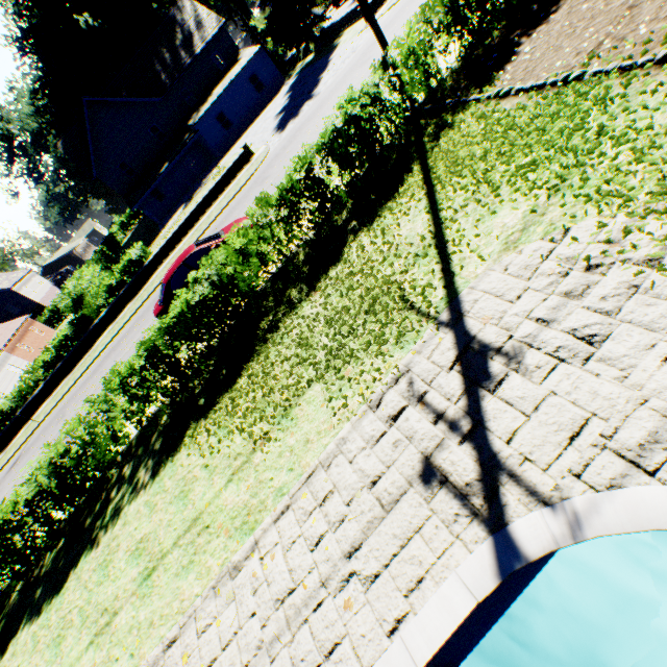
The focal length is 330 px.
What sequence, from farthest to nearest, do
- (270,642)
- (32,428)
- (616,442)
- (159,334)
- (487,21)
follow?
(32,428) → (487,21) → (159,334) → (270,642) → (616,442)

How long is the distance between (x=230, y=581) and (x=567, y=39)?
1209 cm

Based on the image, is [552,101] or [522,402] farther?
[552,101]

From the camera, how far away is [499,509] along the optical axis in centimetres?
340

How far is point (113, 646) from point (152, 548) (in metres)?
1.47

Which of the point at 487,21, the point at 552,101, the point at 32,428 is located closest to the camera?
the point at 552,101

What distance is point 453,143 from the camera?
7.60m

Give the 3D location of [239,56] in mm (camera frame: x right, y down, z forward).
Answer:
(-9845, -28883, 34812)

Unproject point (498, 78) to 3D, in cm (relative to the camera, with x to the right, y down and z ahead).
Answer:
(393, -606, 793)

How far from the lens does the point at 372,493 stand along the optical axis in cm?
435

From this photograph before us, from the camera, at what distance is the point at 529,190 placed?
17.7ft

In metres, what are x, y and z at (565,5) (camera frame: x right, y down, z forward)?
(5.46, -7.72, 7.85)

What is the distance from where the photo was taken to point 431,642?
10.3 feet

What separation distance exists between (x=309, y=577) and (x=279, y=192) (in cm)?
780

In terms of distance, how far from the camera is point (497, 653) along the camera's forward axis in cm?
462

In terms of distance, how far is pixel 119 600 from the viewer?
6430mm

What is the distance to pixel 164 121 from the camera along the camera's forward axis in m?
35.2

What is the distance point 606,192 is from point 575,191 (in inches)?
17.4

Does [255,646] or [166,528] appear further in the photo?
[166,528]

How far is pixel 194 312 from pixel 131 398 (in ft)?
9.14

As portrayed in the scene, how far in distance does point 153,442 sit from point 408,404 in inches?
302

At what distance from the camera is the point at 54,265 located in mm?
72938

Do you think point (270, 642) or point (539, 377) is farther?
point (270, 642)
